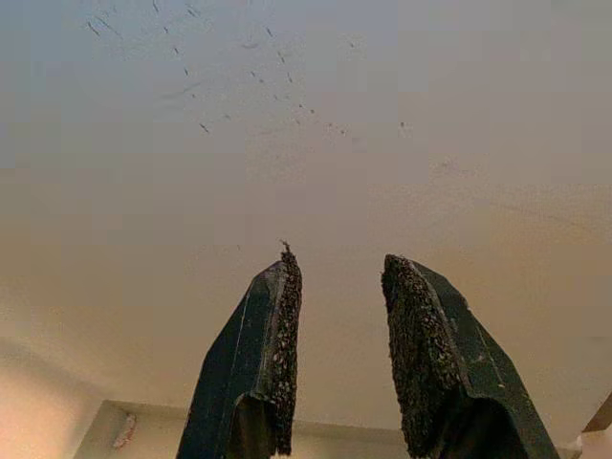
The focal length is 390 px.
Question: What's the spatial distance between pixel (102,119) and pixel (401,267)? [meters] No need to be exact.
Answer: Roughly 0.25 meters.

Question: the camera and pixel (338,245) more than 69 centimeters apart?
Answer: No.

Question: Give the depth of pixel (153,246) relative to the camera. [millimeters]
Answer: 363 millimeters.

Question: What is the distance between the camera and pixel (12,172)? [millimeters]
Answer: 324 millimeters from the camera.

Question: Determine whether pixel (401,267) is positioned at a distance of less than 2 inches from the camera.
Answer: No.

